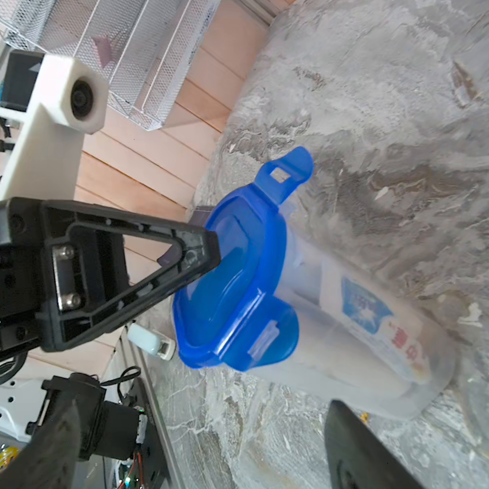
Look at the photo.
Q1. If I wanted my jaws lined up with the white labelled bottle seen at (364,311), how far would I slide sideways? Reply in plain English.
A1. It comes to 7.8 centimeters right.

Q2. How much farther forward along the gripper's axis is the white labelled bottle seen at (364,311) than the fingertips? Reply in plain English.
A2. I'd say 7.0 centimeters.

